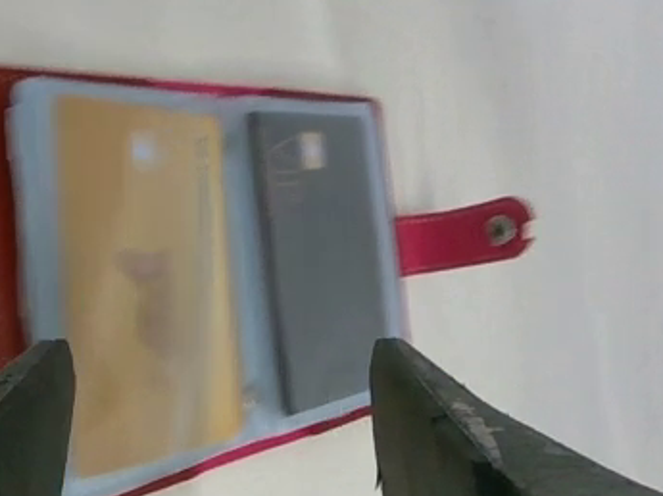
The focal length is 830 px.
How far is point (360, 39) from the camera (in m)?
0.288
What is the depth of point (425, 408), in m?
0.108
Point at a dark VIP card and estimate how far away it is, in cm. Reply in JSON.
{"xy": [318, 179], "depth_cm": 24.8}
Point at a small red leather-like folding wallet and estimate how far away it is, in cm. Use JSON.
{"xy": [73, 141], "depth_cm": 18.8}
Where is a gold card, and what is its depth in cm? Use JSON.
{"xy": [137, 154], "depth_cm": 20.1}
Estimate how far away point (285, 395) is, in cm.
23.4
